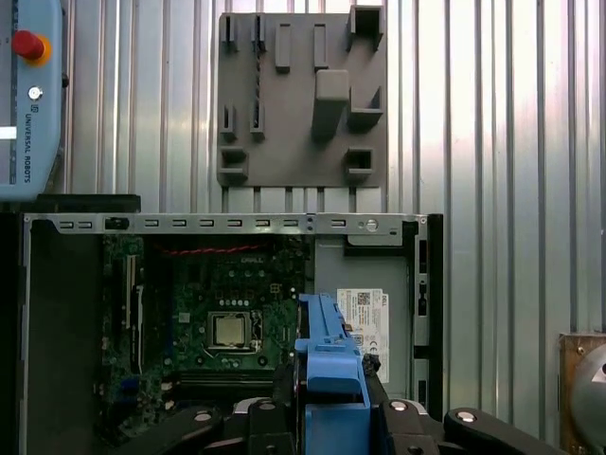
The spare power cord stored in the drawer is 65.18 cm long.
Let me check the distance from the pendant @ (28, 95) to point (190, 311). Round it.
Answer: ~12 inches.
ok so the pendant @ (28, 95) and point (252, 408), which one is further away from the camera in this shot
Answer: The pendant @ (28, 95).
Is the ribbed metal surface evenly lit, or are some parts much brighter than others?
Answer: It's unevenly lit, with bright, washed-out reflections on the right side.
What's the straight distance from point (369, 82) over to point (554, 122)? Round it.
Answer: ~9 inches.
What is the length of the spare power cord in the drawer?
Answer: The spare power cord is 65.18 cm long.
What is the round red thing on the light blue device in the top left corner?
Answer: It's a red push button, which looks like an emergency stop button.
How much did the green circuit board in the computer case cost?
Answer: I can't tell the circuit board's cost from this photo.
